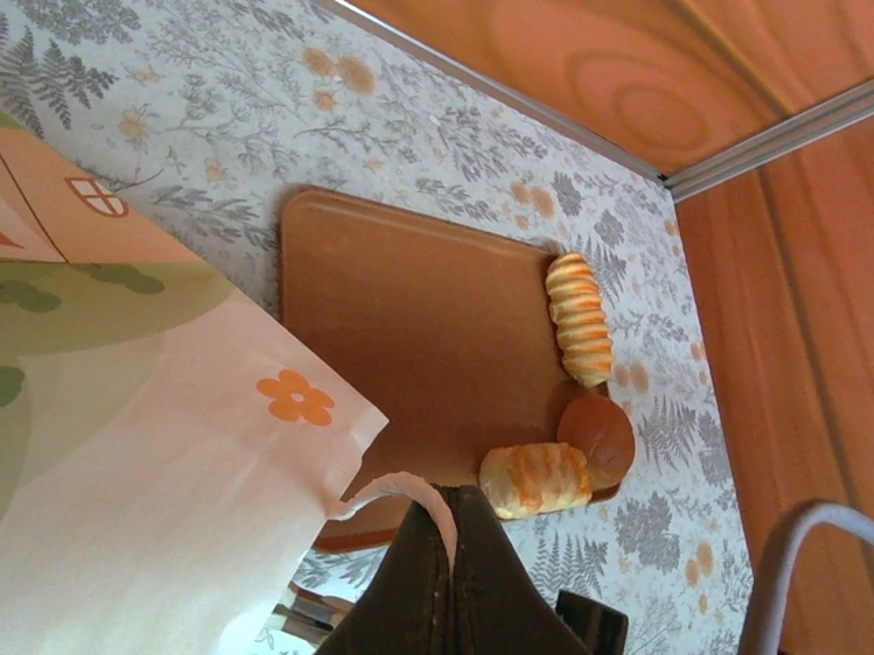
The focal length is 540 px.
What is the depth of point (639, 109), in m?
0.758
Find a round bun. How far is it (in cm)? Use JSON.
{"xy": [597, 434], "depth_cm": 51.3}
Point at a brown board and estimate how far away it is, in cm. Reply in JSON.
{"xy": [410, 328], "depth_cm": 45.3}
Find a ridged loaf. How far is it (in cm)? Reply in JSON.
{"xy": [579, 317], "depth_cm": 55.8}
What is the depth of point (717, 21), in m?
0.612
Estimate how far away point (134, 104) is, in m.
0.359
